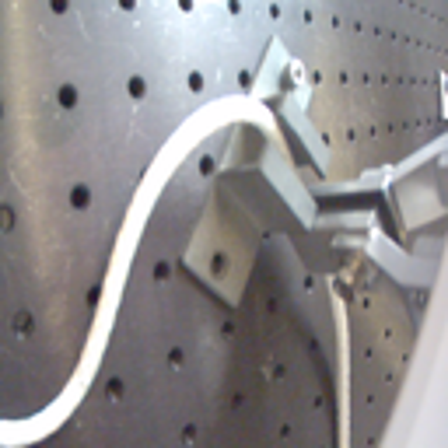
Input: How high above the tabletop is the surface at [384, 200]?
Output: Approx. 55 millimetres
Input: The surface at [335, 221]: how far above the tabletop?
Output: Approx. 41 millimetres
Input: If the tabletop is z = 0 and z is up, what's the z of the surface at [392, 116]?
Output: Approx. 0 millimetres
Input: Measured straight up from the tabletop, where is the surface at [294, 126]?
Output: Approx. 27 millimetres
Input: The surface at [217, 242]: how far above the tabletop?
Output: Approx. 0 millimetres
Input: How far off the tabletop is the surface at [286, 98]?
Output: Approx. 27 millimetres
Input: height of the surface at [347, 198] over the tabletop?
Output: Approx. 41 millimetres
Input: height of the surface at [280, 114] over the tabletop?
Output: Approx. 26 millimetres
